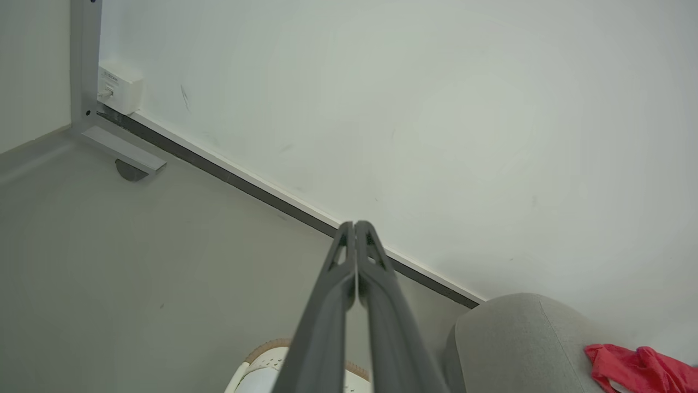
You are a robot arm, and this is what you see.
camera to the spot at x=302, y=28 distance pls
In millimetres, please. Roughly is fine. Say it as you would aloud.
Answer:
Five hundred twenty millimetres.
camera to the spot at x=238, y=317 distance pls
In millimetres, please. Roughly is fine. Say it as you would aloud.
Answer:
Five hundred twenty-seven millimetres.
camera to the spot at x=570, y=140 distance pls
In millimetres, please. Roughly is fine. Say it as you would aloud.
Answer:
Five hundred ninety-four millimetres.
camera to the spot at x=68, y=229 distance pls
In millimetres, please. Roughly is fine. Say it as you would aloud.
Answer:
Four hundred sixty millimetres.
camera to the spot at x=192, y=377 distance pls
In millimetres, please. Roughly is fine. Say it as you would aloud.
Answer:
Four hundred twenty-five millimetres.
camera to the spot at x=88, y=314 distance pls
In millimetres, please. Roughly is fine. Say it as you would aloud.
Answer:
Four hundred one millimetres.
